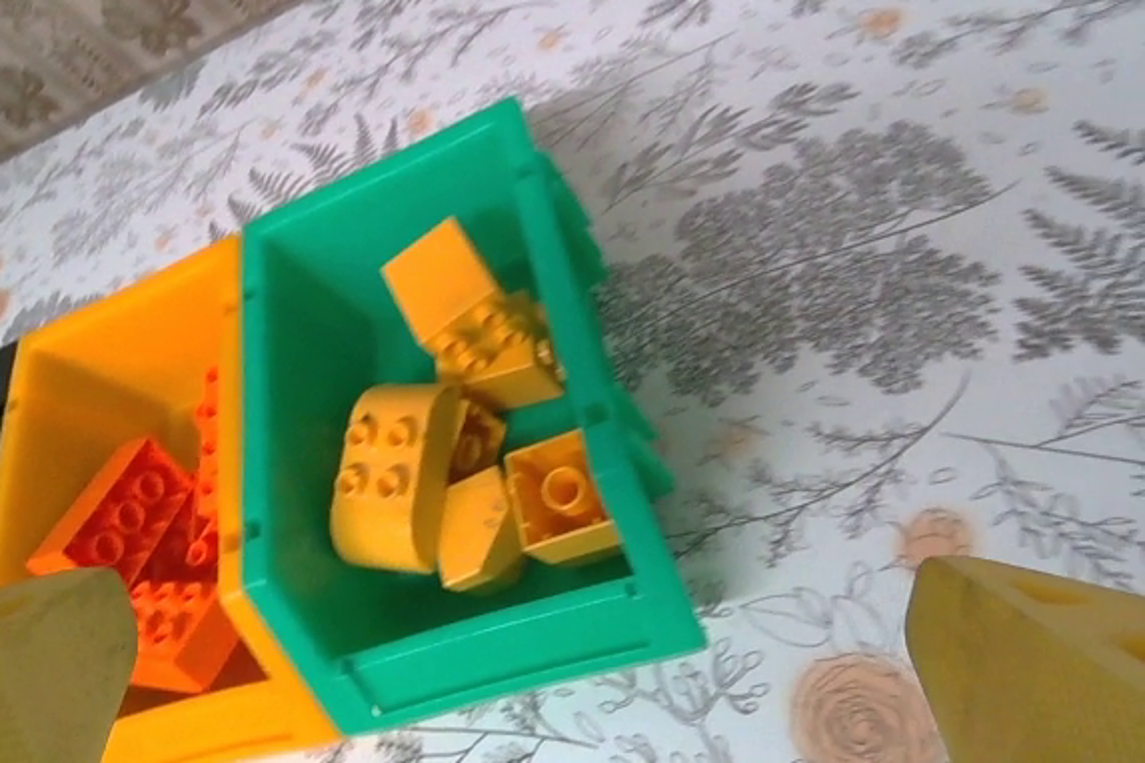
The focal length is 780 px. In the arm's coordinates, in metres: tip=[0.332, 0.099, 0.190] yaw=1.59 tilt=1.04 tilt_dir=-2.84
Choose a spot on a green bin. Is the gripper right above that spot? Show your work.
Green bin: at (294, 364)
Spot straight below the gripper: (774, 690)
Gap right in the image ≈ -0.140 m
Gap up in the image ≈ 0.111 m
Image right, in the arm's axes = (cos(yaw), sin(yaw)) = (cos(1.59), sin(1.59)) = (-0.019, 1.000)
Image up, in the arm's axes = (-sin(yaw), cos(yaw)) = (-1.000, -0.019)
Move = gap right × image right + gap up × image up = -0.140 × (-0.019, 1.000) + 0.111 × (-1.000, -0.019) = (-0.108, -0.142) m
Target = tip + move = (0.332, 0.099) + (-0.108, -0.142) = (0.224, -0.043) m
Length of the move = √((-0.108)² + (-0.142)²) = 0.178 m
Lined up (within 0.02 m)? 0.178 ≥ 0.02, so no
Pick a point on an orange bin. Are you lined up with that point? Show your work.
Orange bin: at (88, 406)
Spot straight below the gripper: (774, 690)
Gap right in the image ≈ -0.265 m
Gap up in the image ≈ 0.122 m
Image right, in the arm's axes = (cos(yaw), sin(yaw)) = (cos(1.59), sin(1.59)) = (-0.019, 1.000)
Image up, in the arm's axes = (-sin(yaw), cos(yaw)) = (-1.000, -0.019)
Move = gap right × image right + gap up × image up = -0.265 × (-0.019, 1.000) + 0.122 × (-1.000, -0.019) = (-0.117, -0.267) m
Target = tip + move = (0.332, 0.099) + (-0.117, -0.267) = (0.215, -0.168) m
Length of the move = √((-0.117)² + (-0.267)²) = 0.292 m
Lined up (within 0.02 m)? 0.292 ≥ 0.02, so no
